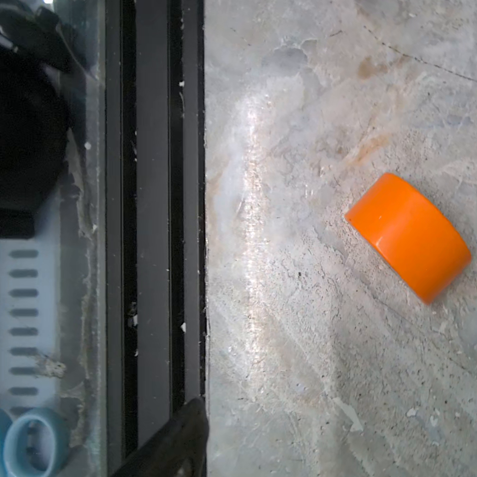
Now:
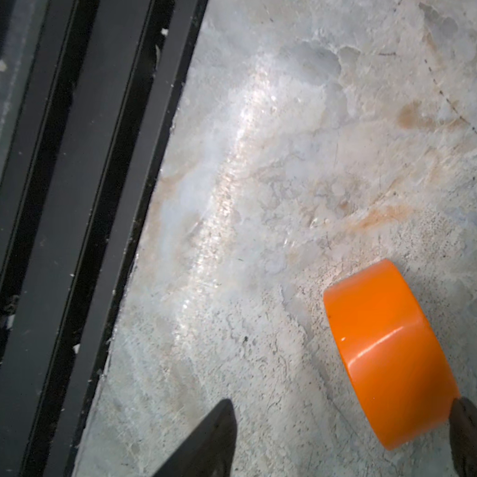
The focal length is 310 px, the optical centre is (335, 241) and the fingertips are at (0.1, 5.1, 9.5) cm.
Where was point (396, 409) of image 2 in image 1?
[427, 271]
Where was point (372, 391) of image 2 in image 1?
[406, 262]
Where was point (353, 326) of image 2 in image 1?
[377, 223]
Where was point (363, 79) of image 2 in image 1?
[324, 57]
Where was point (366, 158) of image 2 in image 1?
[344, 110]
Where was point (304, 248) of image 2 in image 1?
[321, 192]
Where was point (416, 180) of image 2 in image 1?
[386, 112]
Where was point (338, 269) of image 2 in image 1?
[350, 198]
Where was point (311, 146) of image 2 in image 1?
[303, 118]
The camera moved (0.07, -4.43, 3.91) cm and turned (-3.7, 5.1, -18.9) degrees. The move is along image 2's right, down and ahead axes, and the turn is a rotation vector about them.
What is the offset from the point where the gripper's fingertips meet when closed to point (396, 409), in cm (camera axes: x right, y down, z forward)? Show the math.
In image 1: (427, 271)
Lens distortion: small
Without the rotation = (427, 271) rotated by (3.7, -5.1, 18.9) degrees = (387, 274)
Disparity in y = 274 − 409 = -135 px
Pixels from centre = 274 − 241 = 33 px
Depth = (focal length × move down − pixels from centre × move ahead) ÷ disparity = (310 × (-4.43) − 33 × 3.91) ÷ (-135) = (-1373.3 − 129.03) ÷ (-135) = -1502.33 ÷ (-135) = 11.1 cm
Right of the camera ≈ 2.2 cm
Down from the camera ≈ 5.6 cm
Offset = (right, down, depth) − fingertips = (2.2, 5.6, 11.1) − (0.1, 5.1, 9.5) = (2.1, 0.5, 1.6) cm
Between the fingers? maybe
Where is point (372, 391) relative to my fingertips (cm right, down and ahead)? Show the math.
In image 1: (406, 262)
Lens distortion: small
Without the rotation = (406, 262) rotated by (3.7, -5.1, 18.9) degrees = (371, 259)
Disparity in y = 259 − 391 = -132 px
Pixels from centre = 259 − 241 = 18 px
Depth = (focal length × move down − pixels from centre × move ahead) ÷ disparity = (310 × (-4.43) − 18 × 3.91) ÷ (-132) = (-1373.3 − 70.38) ÷ (-132) = -1443.68 ÷ (-132) = 10.9 cm
Right of the camera ≈ 1.3 cm
Down from the camera ≈ 4.9 cm
Offset = (right, down, depth) − fingertips = (1.3, 4.9, 10.9) − (0.1, 5.1, 9.5) = (1.2, -0.2, 1.4) cm
Between the fingers? maybe
